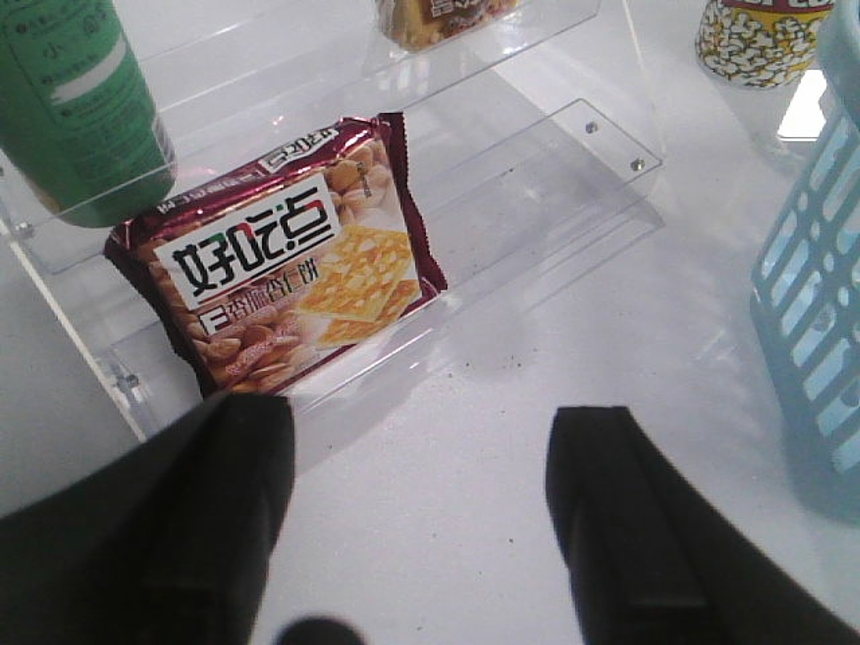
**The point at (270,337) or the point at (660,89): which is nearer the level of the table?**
The point at (660,89)

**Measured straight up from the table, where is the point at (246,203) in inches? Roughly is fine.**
5 inches

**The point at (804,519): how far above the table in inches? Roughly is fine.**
0 inches

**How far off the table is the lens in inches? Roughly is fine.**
14 inches

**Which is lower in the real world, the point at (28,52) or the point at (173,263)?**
The point at (173,263)

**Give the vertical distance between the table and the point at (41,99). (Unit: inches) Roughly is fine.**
7 inches

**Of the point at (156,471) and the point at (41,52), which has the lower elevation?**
The point at (41,52)

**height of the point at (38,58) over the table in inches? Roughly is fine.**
8 inches

